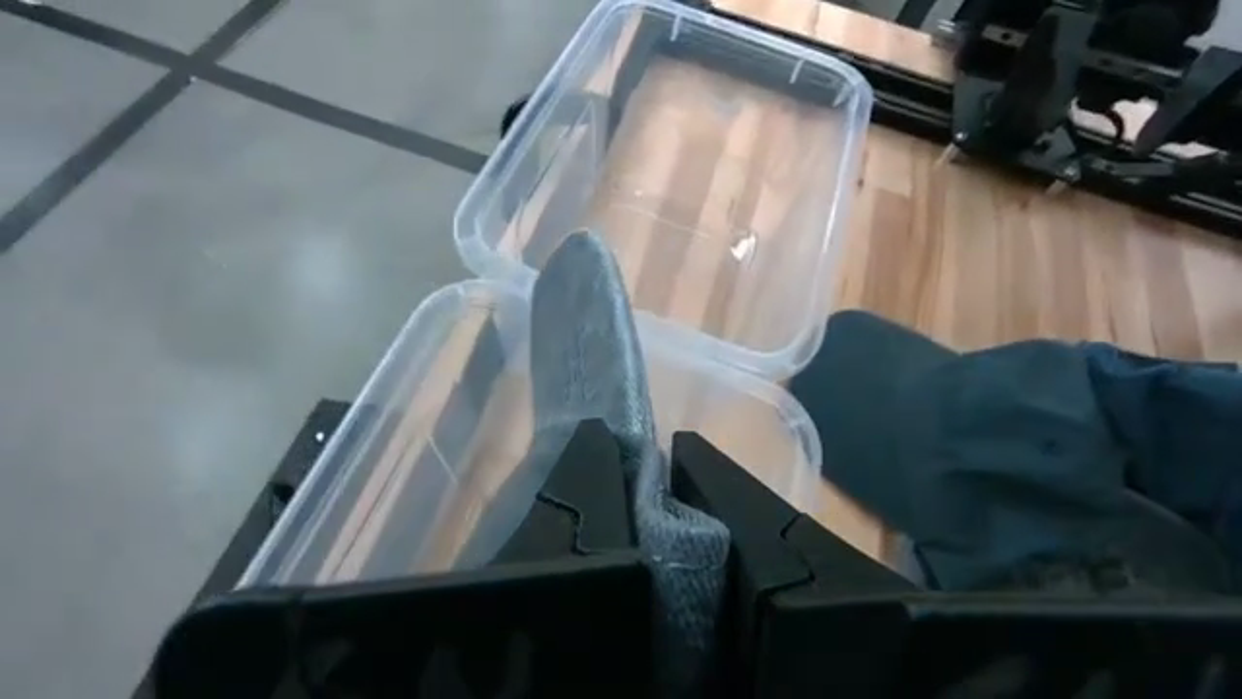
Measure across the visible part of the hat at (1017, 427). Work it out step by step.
Actual size: about 15.0 cm
Edges: (995, 576), (1031, 340)
Apparent size = sqrt((1031 - 995)^2 + (576 - 340)^2) = 239 px
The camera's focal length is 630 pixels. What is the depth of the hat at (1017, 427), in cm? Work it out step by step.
Distance from the camera = focal length * actual size / apparent size = 630 * 15.0 / 239 = 39.5 cm
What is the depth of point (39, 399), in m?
1.182
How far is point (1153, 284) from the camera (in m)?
0.568
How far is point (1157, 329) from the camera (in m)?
0.540
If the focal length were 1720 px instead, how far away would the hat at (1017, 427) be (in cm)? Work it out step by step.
Distance from the camera = focal length * actual size / apparent size = 1720 * 15.0 / 239 = 107.9 cm
